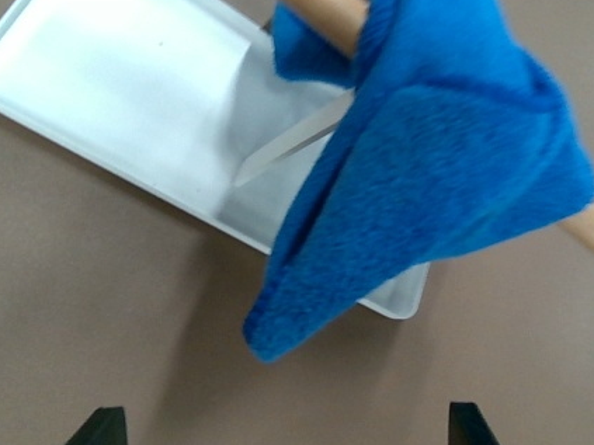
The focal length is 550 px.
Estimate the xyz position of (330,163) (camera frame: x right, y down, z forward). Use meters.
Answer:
(0.010, -0.017, 0.157)

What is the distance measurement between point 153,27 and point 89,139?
0.222 feet

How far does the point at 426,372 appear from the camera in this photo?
1.011 ft

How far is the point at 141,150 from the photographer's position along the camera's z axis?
0.254 metres

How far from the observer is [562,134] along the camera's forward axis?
0.156 meters

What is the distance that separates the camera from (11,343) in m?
0.218

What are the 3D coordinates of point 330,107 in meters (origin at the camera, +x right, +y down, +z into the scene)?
(0.013, -0.045, 0.209)

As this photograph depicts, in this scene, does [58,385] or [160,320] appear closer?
[58,385]

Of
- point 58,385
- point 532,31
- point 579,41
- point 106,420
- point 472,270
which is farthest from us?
point 579,41

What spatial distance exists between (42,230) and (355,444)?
18.1cm

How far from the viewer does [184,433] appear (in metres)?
0.242

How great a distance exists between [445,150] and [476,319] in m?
0.220

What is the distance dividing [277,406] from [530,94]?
0.605 ft

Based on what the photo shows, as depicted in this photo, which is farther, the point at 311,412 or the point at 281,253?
the point at 311,412

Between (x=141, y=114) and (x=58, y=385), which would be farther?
(x=141, y=114)

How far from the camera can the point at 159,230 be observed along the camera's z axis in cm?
25.3

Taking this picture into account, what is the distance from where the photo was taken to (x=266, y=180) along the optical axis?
281 mm

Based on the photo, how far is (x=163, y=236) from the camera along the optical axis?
0.832ft

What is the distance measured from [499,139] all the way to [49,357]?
0.620ft

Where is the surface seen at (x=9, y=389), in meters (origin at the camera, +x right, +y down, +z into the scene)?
(-0.110, 0.064, 0.215)

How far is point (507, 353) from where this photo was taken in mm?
341

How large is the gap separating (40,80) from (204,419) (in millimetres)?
165

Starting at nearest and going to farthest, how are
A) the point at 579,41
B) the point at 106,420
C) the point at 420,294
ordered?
the point at 106,420 → the point at 420,294 → the point at 579,41
